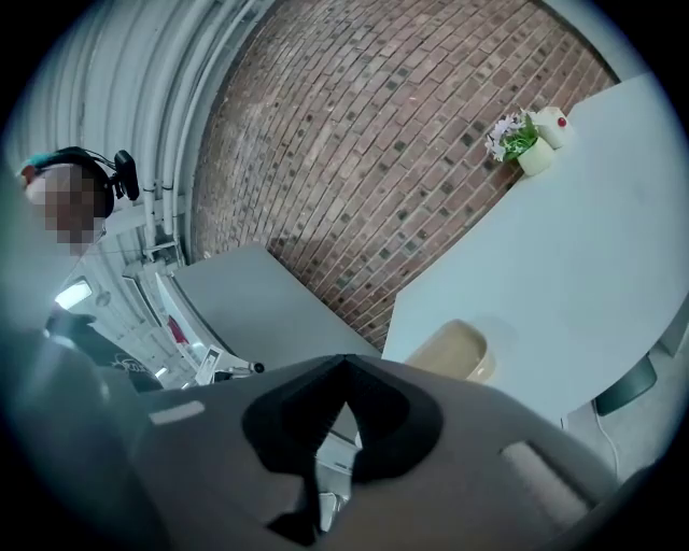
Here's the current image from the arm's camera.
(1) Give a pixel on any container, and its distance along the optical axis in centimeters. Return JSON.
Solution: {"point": [452, 350], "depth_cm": 22.3}
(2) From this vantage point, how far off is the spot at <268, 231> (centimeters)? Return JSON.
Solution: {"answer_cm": 85.1}
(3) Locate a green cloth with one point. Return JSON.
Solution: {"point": null}
